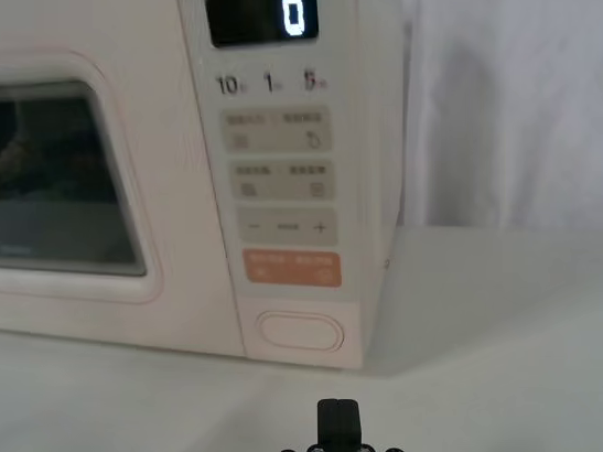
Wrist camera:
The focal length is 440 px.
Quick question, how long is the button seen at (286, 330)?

about 56mm

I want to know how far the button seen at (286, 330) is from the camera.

about 278mm

